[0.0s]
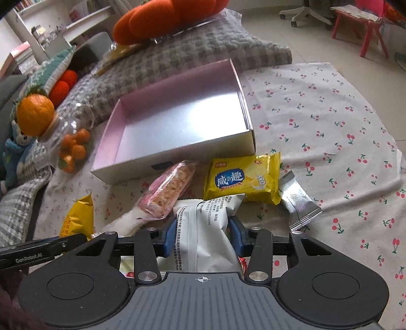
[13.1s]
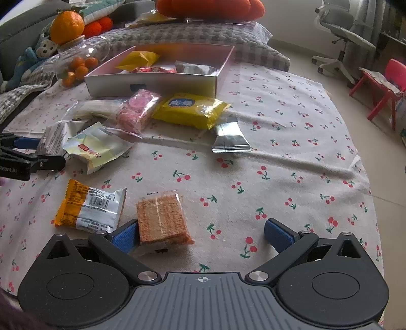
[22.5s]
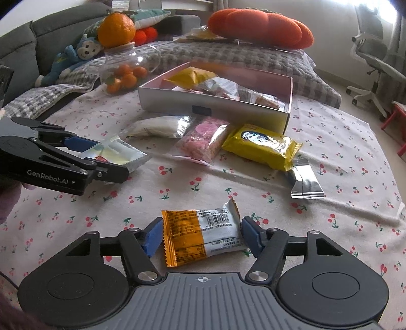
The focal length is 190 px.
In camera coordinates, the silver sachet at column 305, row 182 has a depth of 173 mm.
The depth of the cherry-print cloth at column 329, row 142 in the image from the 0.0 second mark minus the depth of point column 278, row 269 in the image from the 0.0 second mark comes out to 47 mm.
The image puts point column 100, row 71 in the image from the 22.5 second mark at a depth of 380 mm.
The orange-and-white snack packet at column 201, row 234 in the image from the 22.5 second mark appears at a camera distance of 127 mm.
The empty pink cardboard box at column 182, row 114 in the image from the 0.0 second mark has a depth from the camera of 327 mm.
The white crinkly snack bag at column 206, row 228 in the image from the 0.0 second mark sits 123 mm from the camera.
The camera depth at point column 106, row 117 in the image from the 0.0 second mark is 425 mm.
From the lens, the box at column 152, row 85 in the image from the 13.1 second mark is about 258 mm away.
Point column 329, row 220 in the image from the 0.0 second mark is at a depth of 166 mm.
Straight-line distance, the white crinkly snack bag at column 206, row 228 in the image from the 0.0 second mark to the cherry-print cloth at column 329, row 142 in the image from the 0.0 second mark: 203 mm.
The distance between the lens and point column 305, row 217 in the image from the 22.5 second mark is 165 mm.
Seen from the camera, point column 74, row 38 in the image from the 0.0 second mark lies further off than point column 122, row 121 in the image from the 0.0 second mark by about 518 mm.
